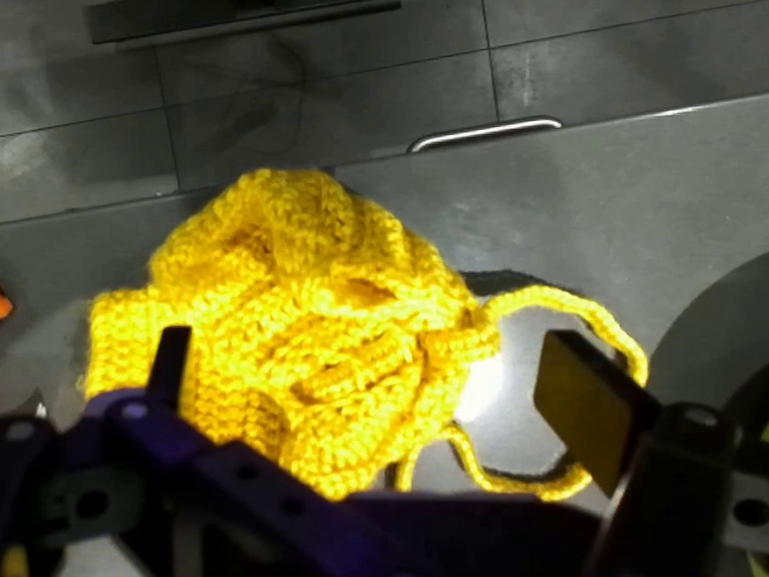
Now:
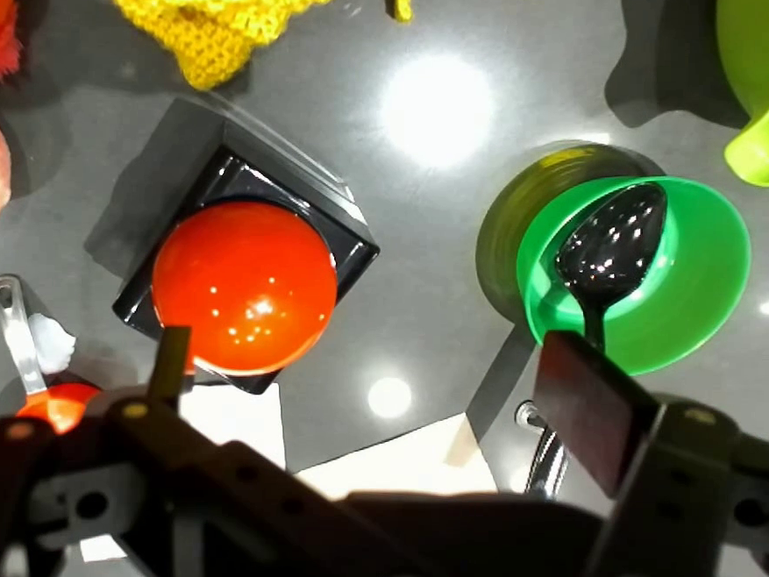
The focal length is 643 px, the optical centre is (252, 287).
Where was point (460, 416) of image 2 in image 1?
out of view
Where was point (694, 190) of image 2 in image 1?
out of view
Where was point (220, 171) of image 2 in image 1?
out of view
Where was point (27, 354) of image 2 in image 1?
out of view
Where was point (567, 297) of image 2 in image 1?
out of view
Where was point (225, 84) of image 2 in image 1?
hidden
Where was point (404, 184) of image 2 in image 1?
out of view
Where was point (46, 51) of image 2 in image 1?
hidden
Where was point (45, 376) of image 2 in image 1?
out of view
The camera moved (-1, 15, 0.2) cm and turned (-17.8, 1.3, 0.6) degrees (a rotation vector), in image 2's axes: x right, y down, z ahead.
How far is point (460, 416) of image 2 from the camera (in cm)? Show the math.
In image 1: out of view, so can't triangulate
Depth by eye ~ 45.4 cm
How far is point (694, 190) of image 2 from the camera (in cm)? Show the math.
In image 1: out of view, so can't triangulate
Depth by eye ~ 34.2 cm
